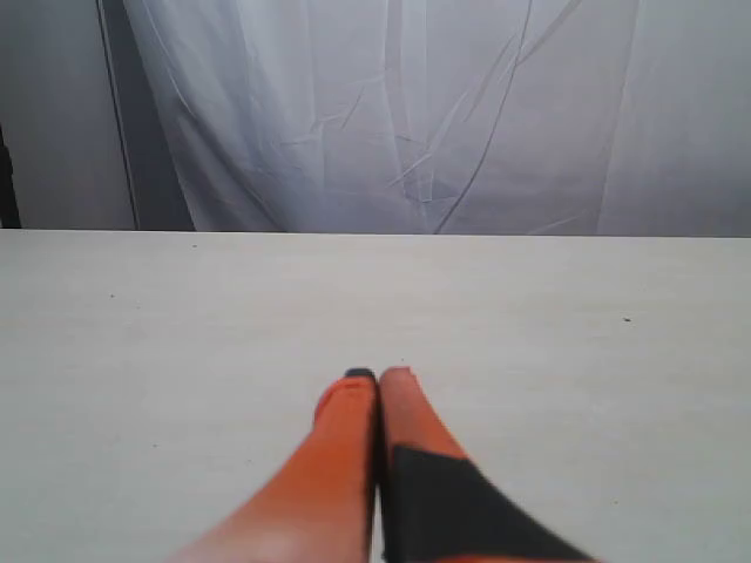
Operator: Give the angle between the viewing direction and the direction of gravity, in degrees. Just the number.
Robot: 62
